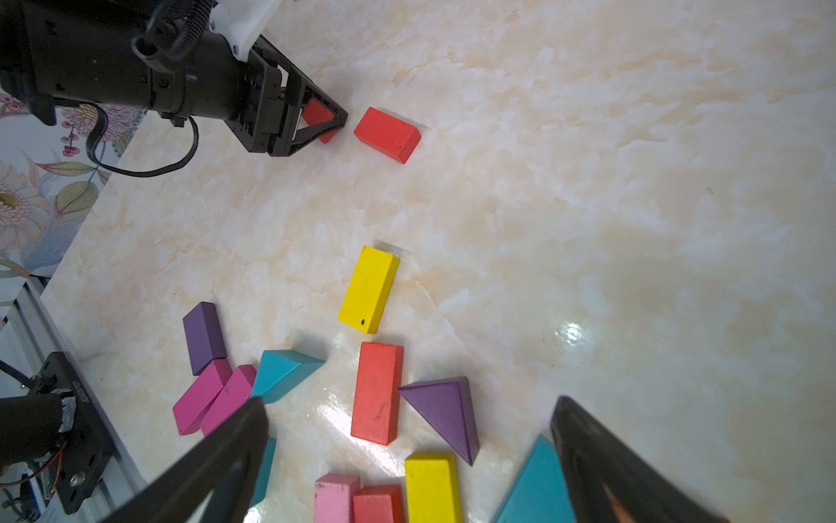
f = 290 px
[INFO] the yellow brick at column 370, row 286 left/right from fingers: left by 32 mm
[INFO] the yellow brick at column 370, row 286 ahead of fingertips along the gripper's axis: 132 mm
[INFO] the purple brick at column 204, row 338 from gripper fingertips: 275 mm
